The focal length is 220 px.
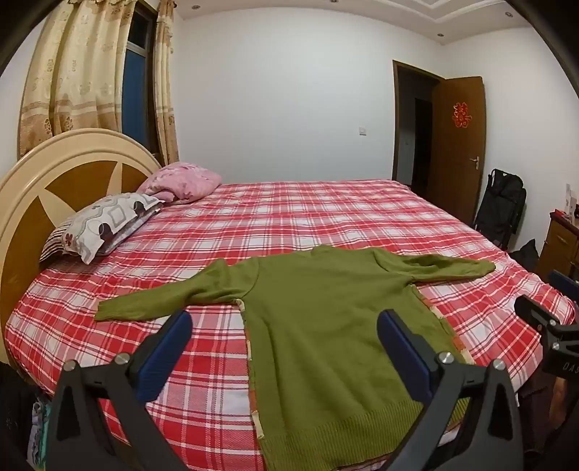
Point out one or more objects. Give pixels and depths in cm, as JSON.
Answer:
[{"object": "green knitted sweater", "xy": [326, 326], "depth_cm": 38.4}, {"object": "red plaid bed", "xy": [290, 225], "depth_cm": 82.1}]

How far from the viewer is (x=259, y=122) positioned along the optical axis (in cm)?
201.4

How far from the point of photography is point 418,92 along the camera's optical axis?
2.92 metres

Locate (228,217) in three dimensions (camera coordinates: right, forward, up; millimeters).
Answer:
(-228, 909, 124)

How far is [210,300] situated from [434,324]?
466mm

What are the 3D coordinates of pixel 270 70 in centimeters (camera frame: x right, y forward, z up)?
(-13.0, 175.8, 182.4)

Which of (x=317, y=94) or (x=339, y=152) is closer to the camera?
(x=317, y=94)

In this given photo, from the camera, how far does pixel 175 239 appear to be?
2.381 ft

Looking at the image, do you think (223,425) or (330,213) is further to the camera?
(330,213)

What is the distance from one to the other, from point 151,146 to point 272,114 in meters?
1.23

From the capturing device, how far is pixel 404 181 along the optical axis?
3884mm

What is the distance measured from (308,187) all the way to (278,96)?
1.28 metres

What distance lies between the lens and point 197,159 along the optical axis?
205.6 cm

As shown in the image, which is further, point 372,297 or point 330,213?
point 330,213

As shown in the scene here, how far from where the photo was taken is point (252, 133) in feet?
6.77

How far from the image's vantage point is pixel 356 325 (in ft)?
1.25

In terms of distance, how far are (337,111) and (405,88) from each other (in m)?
2.53

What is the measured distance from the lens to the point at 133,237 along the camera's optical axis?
0.76 m
